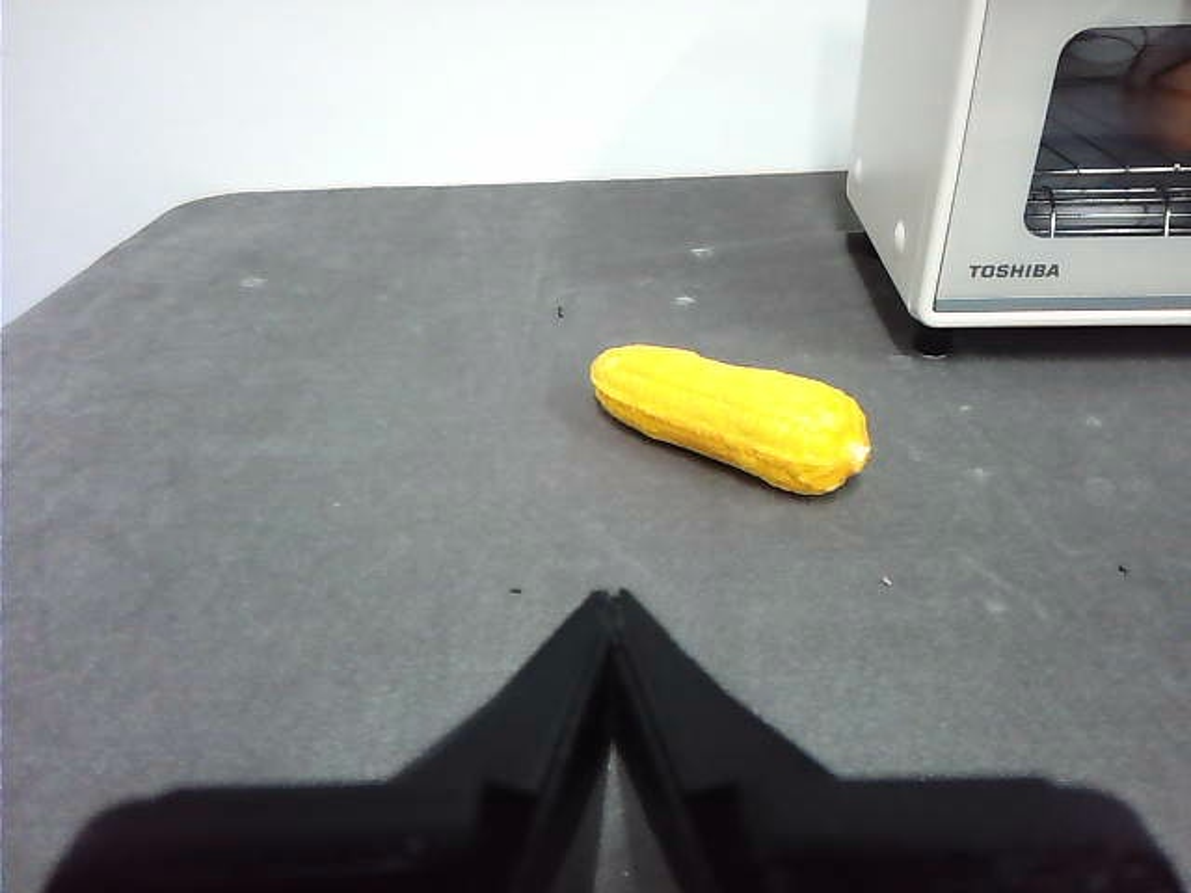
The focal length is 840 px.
The span of the yellow vegetable @ (730, 415) along its longest direction is 5.1in.
To grasp the yellow vegetable @ (730, 415), the gripper must open about 1.6in.
